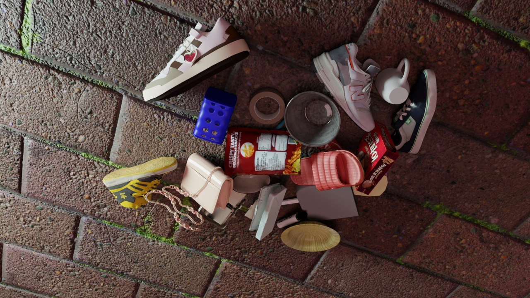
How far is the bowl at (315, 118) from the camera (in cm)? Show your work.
Edge pixels: (284, 118), (340, 118)
Real span ≈ 14.4 cm
Span in the image = 340 − 284 = 56 px
Focal length ≈ 380 px
Depth = focal length × real span / span in the image = 380 × 14.4 / 56 = 97.7 cm
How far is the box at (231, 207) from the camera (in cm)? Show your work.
Edge pixels: (210, 223), (259, 175)
Real span ≈ 20.8 cm
Span in the image = √((259 − 210)² + (223 − 175)²) = 69 px
Depth = focal length × real span / span in the image = 380 × 20.8 / 69 = 114.6 cm
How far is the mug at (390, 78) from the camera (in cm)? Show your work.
Edge pixels: (401, 59), (401, 103)
Real span ≈ 10.5 cm
Span in the image = 103 − 59 = 44 px
Depth = focal length × real span / span in the image = 380 × 10.5 / 44 = 90.7 cm
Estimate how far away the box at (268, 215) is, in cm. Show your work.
Edge pixels: (277, 183), (258, 239)
Real span ≈ 17.8 cm
Span in the image = √((277 − 258)² + (239 − 183)²) = 59 px
Depth = focal length × real span / span in the image = 380 × 17.8 / 59 = 114.6 cm
